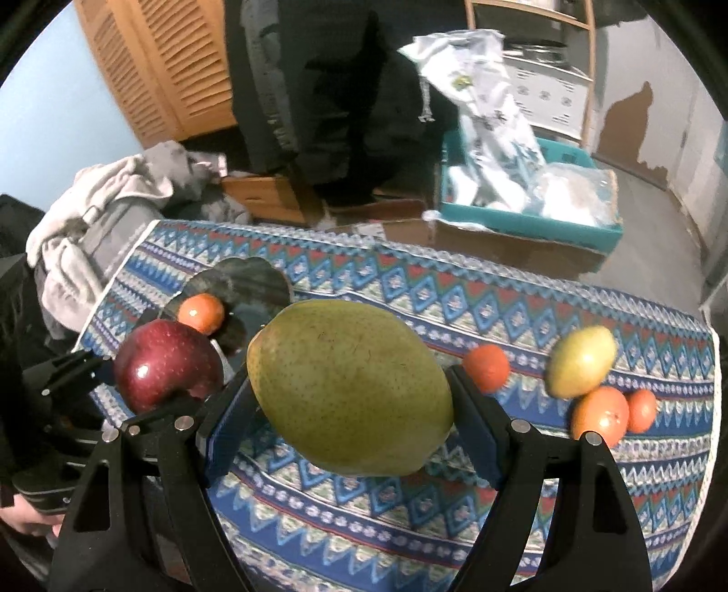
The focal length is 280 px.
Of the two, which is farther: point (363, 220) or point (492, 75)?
point (363, 220)

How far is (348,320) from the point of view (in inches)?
3.61

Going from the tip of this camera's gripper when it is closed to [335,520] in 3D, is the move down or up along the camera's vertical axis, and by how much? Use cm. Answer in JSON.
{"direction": "down", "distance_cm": 16.2}

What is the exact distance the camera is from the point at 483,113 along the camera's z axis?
1.115 feet

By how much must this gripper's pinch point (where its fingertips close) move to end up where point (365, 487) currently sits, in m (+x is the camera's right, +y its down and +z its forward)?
(0.011, 0.134, 0.077)

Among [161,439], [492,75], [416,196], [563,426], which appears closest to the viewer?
[161,439]

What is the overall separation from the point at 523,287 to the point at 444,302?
0.302 feet

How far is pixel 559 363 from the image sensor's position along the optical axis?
203mm

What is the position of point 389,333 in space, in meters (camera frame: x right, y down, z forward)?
(0.012, 0.013, 0.092)

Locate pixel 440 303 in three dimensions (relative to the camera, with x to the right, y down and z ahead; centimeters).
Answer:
(9.4, 0.9, 29.1)

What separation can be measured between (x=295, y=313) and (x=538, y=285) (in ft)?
0.917

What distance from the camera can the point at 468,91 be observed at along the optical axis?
32.5 cm

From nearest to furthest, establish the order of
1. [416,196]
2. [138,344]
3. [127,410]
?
1. [138,344]
2. [127,410]
3. [416,196]

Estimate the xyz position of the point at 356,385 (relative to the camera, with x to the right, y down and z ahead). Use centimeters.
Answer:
(0.1, 2.7, 8.1)

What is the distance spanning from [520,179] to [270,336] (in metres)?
0.495

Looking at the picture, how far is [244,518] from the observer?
0.189m

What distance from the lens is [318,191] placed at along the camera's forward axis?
878 millimetres

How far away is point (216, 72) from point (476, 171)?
0.685m

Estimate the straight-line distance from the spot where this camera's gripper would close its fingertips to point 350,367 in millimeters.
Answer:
49

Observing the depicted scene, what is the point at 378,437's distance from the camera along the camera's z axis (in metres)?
0.082

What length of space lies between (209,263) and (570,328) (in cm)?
51.9

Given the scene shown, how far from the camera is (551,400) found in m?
0.219

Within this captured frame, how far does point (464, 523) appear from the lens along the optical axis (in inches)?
6.88

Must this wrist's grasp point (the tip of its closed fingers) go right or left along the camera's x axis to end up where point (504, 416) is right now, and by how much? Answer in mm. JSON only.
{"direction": "right", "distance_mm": 48}

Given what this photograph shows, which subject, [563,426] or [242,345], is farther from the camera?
[242,345]

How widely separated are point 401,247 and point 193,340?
0.824 ft
